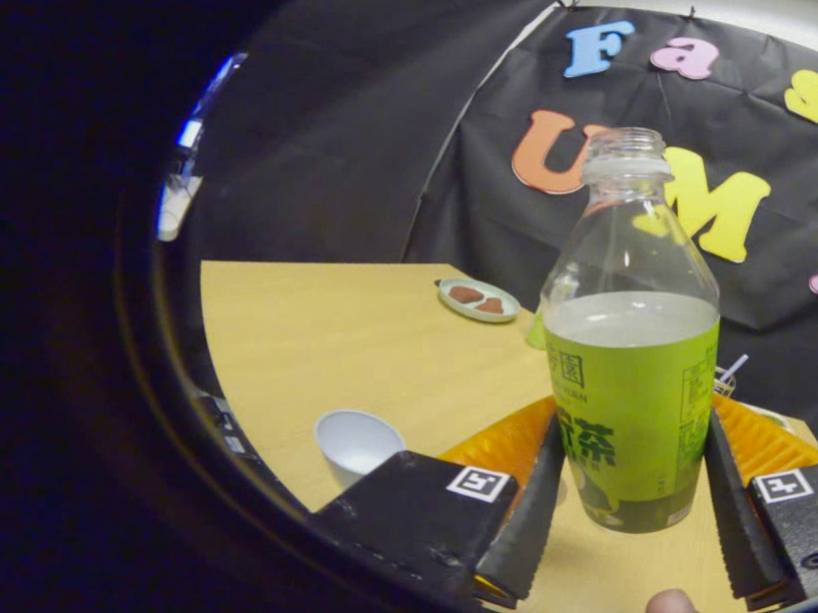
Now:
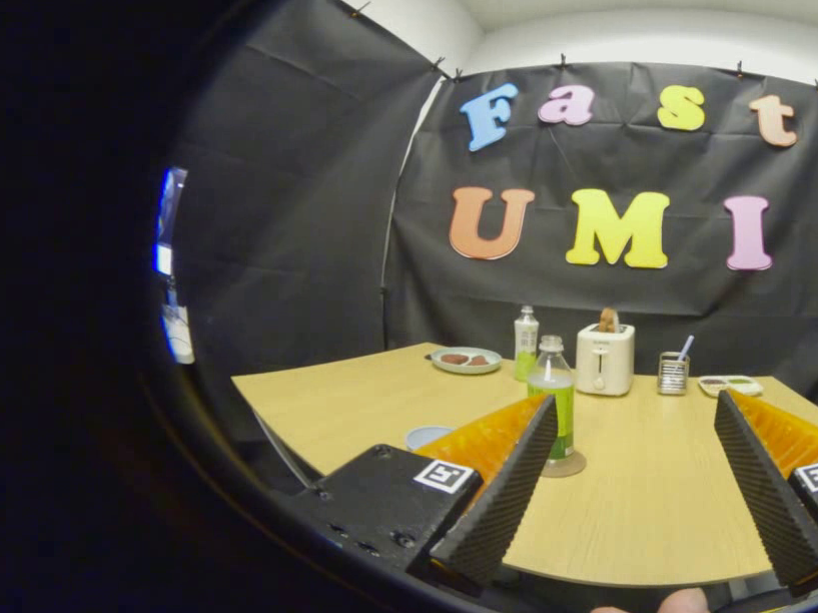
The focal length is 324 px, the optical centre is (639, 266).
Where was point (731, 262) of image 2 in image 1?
[814, 283]
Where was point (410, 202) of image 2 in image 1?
[482, 113]
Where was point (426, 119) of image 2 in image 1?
[526, 38]
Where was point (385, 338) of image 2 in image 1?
[408, 247]
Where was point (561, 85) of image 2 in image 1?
[683, 36]
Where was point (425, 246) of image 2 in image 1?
[482, 160]
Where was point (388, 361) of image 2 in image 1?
[393, 277]
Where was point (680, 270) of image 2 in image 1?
[756, 273]
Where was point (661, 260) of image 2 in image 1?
[739, 254]
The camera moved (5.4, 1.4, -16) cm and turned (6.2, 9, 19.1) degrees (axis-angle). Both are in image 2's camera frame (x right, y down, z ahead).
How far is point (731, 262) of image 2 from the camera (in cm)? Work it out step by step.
Match in image 1: (814, 283)
Lens distortion: too large to triangulate
Depth ≈ 98.2 cm
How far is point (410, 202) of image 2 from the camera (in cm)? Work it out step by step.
Match in image 1: (482, 113)
Lens distortion: too large to triangulate
Depth ≈ 105.4 cm
